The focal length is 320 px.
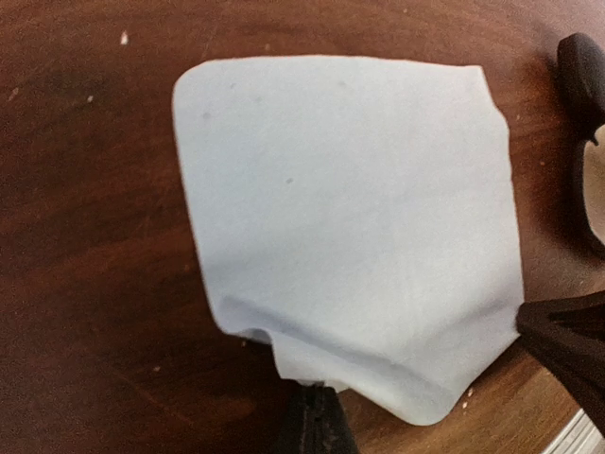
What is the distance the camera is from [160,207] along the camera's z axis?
0.079 m

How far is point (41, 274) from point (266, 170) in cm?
7.3

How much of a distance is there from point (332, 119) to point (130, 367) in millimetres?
97

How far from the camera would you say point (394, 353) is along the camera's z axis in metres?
0.106

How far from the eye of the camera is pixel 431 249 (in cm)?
11.0

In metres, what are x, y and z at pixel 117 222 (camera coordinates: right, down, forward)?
(-0.052, -0.004, 0.075)

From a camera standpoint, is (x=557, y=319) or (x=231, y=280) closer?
(x=231, y=280)

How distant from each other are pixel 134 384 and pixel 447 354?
0.114m

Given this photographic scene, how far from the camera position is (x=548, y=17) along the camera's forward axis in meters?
0.156

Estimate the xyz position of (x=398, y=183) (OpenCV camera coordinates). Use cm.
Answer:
(3.0, -1.8, 10.4)

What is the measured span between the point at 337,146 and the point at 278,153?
19 millimetres

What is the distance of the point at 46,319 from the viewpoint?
6.8cm

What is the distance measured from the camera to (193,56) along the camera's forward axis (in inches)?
3.17

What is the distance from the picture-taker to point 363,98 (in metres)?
0.099

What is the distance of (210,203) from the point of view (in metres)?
0.084

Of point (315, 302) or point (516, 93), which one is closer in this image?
point (315, 302)

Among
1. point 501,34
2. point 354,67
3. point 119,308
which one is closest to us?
point 119,308

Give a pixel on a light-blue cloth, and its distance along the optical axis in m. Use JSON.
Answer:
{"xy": [350, 218], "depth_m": 0.099}
